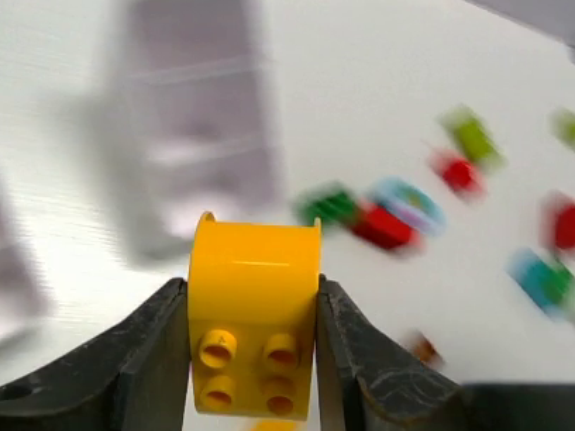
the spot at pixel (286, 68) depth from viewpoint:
55 centimetres
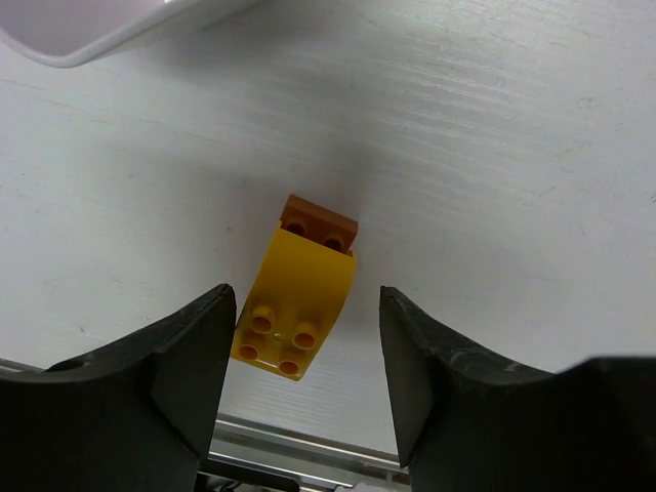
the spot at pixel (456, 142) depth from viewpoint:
15 centimetres
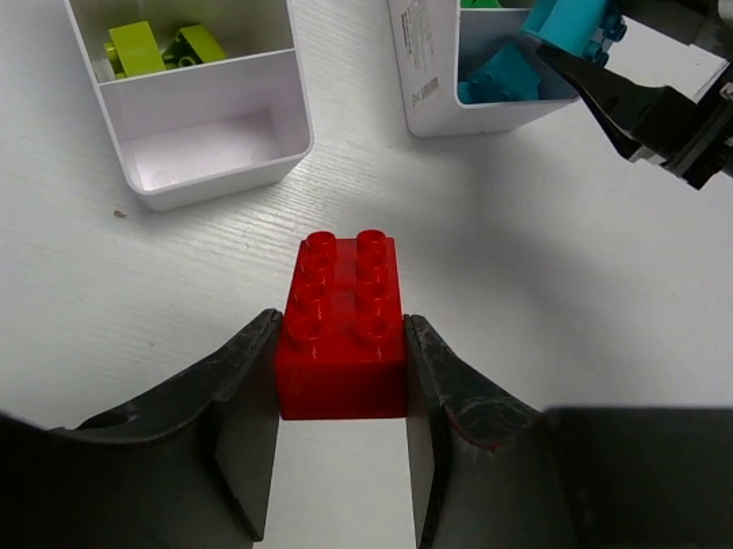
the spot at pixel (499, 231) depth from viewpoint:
39 centimetres
